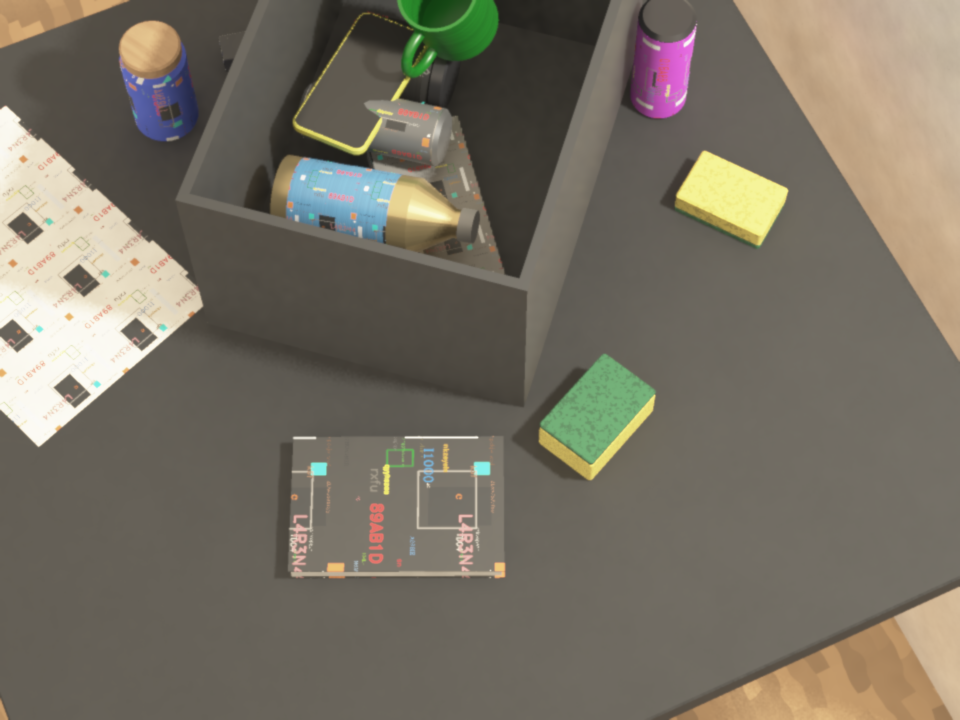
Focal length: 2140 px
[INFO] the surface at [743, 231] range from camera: 1.97 m.
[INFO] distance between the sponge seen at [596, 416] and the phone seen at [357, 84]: 0.38 m.
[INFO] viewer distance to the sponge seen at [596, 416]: 1.86 m.
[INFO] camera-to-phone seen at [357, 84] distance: 1.95 m.
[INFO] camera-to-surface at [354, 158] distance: 2.03 m.
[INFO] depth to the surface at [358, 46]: 1.97 m.
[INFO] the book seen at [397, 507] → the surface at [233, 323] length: 0.24 m.
